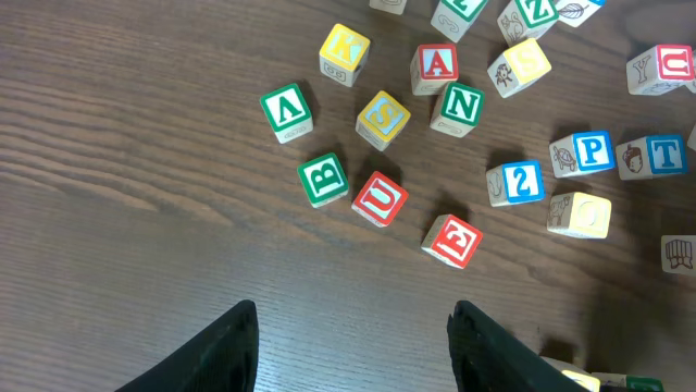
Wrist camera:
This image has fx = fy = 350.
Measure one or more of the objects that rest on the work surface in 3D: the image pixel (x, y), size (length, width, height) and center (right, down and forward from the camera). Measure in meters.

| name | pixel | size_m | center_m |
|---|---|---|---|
| wooden alphabet block | [450, 240] | [0.033, 0.032, 0.030] | [0.076, 0.035, 0.269] |
| wooden alphabet block | [286, 110] | [0.033, 0.030, 0.030] | [-0.046, -0.061, 0.275] |
| wooden alphabet block | [576, 215] | [0.036, 0.033, 0.031] | [0.178, 0.018, 0.276] |
| wooden alphabet block | [384, 118] | [0.033, 0.031, 0.031] | [0.026, -0.056, 0.277] |
| wooden alphabet block | [517, 183] | [0.031, 0.030, 0.030] | [0.130, -0.008, 0.277] |
| wooden alphabet block | [457, 111] | [0.033, 0.032, 0.030] | [0.085, -0.067, 0.281] |
| wooden alphabet block | [344, 53] | [0.033, 0.032, 0.031] | [-0.003, -0.109, 0.282] |
| wooden alphabet block | [588, 152] | [0.037, 0.031, 0.030] | [0.185, -0.031, 0.282] |
| wooden alphabet block | [432, 66] | [0.032, 0.031, 0.030] | [0.068, -0.100, 0.285] |
| wooden alphabet block | [522, 64] | [0.035, 0.032, 0.031] | [0.138, -0.101, 0.288] |

